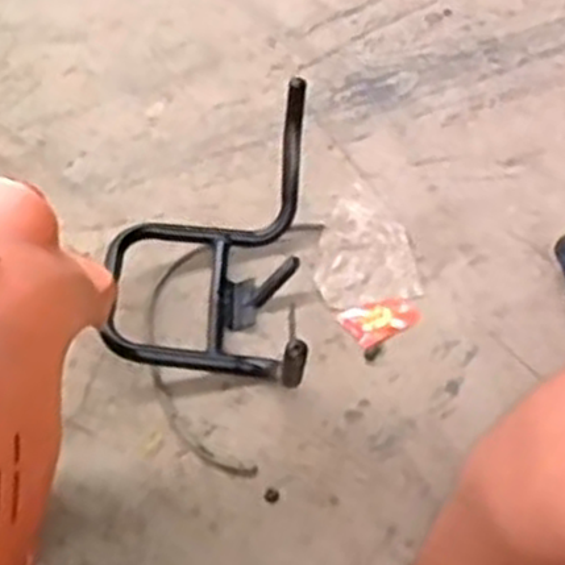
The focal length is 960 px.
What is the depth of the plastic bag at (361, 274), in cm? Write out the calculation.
Opposite edges: (366, 200), (366, 353)
True size: about 16.2 cm
Apparent size = 353 - 200 = 153 px
Depth = focal length * true size / apparent size = 960 * 16.2 / 153 = 101.6 cm
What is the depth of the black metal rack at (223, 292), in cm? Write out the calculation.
Opposite edges: (293, 77), (293, 387)
True size: about 31.0 cm
Apparent size = 387 - 77 = 310 px
Depth = focal length * true size / apparent size = 960 * 31.0 / 310 = 96.0 cm
